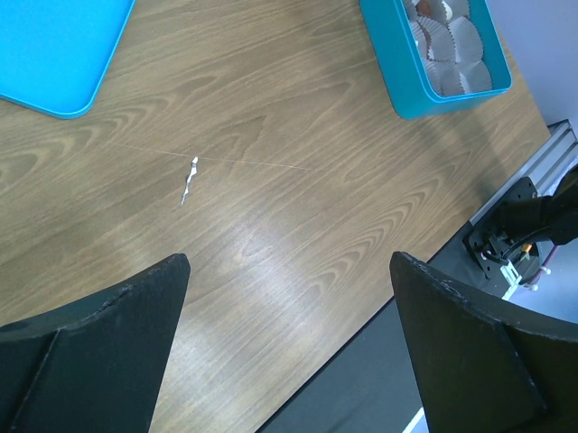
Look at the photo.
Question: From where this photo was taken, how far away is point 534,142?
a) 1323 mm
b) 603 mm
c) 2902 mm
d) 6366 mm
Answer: b

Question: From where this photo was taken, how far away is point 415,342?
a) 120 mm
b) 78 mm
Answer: a

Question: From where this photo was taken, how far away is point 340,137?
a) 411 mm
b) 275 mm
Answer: a

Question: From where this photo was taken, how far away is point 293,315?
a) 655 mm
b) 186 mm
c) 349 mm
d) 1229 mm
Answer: c

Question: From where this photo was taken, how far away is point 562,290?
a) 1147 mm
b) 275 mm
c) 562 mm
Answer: c

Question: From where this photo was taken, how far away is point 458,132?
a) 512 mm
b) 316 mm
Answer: a

